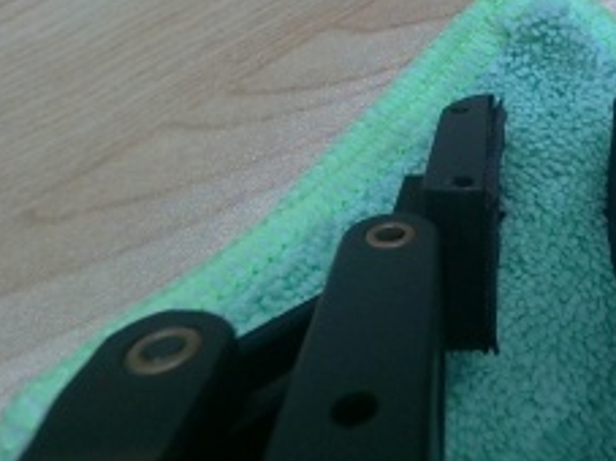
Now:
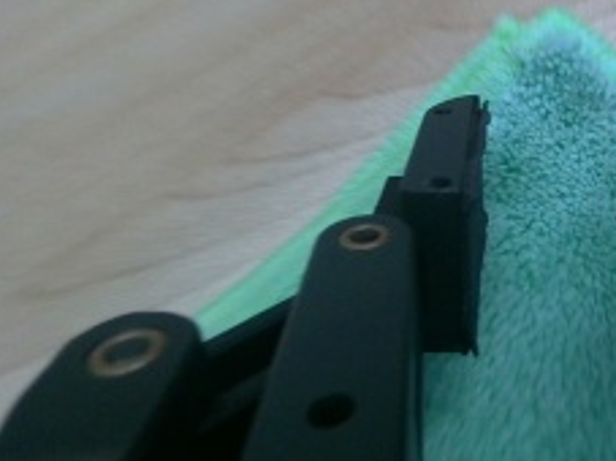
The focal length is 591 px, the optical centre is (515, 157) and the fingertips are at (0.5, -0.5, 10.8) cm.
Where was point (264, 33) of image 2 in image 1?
out of view
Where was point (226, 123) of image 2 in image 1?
[234, 53]
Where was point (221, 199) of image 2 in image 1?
[227, 130]
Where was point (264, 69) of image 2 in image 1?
out of view
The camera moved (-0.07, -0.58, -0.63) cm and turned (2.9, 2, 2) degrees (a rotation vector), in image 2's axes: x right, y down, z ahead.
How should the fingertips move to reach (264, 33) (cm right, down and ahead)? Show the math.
Match in image 1: out of view, so can't triangulate
Estimated depth ~ 13.1 cm
Right of the camera = (x - centre x) * depth / focal length = (264 - 515) * 13.1 / 591 = -5.6 cm
Down from the camera = (y - centre y) * depth / focal length = (33 - 157) * 13.1 / 591 = -2.7 cm
From the fingertips = (right, down, depth) - fingertips = (-5.6, -2.7, 13.1) - (0.5, -0.5, 10.8) = (-6.1, -2.2, 2.3) cm
If I closed now, would that point be between the fingertips? no
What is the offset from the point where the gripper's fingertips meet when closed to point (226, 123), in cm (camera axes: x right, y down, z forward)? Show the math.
Match in image 1: (234, 53)
Lens distortion: small
With the camera's turn undone = (234, 53) rotated by (-2.9, -2, -2) degrees = (207, 92)
Parallax in y = 92 - 123 = -31 px
Pixels from centre = 92 - 157 = -65 px
Depth = (focal length * move down - pixels from centre * move ahead) / parallax = (591 * (-0.58) - (-65) * (-0.63)) / (-31) = (-342.78 - 40.95) / (-31) = -383.73 / (-31) = 12.4 cm
Right of the camera = (x - centre x) * depth / focal length = (226 - 515) * 12.4 / 591 = -6.1 cm
Down from the camera = (y - centre y) * depth / focal length = (123 - 157) * 12.4 / 591 = -0.7 cm
From the fingertips = (right, down, depth) - fingertips = (-6.1, -0.7, 12.4) - (0.5, -0.5, 10.8) = (-6.6, -0.2, 1.6) cm
If I closed now, would that point be between the fingertips? no
